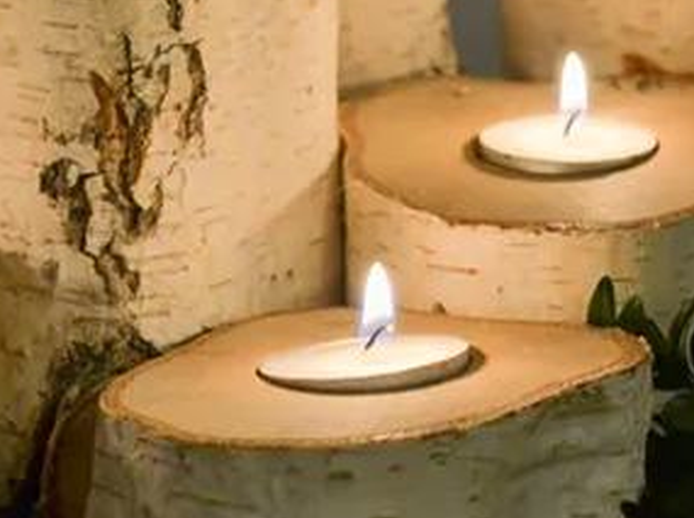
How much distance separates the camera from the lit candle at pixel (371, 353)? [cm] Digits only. 53.9
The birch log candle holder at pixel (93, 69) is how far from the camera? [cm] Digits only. 56.5
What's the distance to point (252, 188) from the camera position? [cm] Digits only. 58.8
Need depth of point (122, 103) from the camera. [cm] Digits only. 56.6
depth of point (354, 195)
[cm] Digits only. 59.8
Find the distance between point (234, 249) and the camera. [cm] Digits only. 58.7
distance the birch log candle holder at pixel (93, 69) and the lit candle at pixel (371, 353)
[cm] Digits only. 7.8
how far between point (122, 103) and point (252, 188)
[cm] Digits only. 3.7
